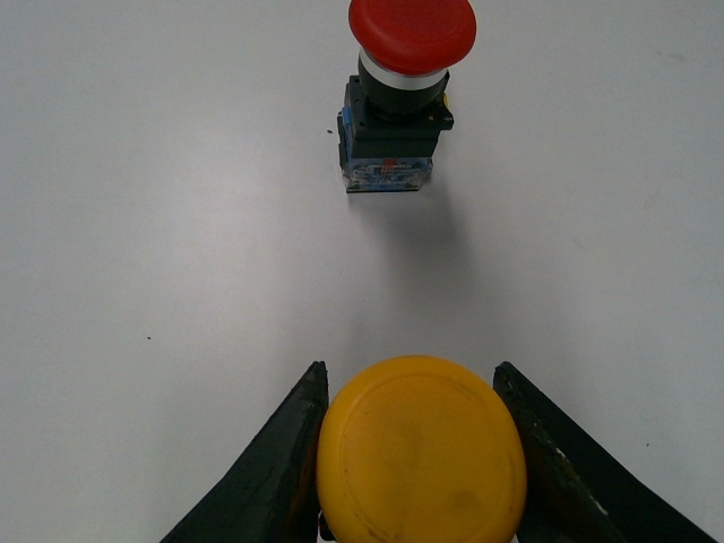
(1) Which object has the greater depth, the yellow button at [421, 453] or the surface at [72, 344]?
Solution: surface at [72, 344]
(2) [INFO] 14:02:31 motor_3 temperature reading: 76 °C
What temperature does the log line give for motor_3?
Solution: The log gives a temperature of 76 °C for motor_3.
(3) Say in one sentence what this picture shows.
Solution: The picture shows a gripper with a round orange-yellow cap between its dark fingers, facing a red push button on a pale grey surface.
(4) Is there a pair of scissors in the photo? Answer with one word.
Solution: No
(5) How far off is the surface at [705, 91] from the yellow button at [421, 453] in centimeters? Just the number.
Solution: 26.6
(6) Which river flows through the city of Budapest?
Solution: The Danube
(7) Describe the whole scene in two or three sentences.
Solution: A red push button with a dark body and a blue-tinted base lies on a plain pale grey surface near the top of the view. At the bottom, a round orange-yellow cap sits between two dark gripper fingers. A few tiny dark specks are scattered on the otherwise bare surface.
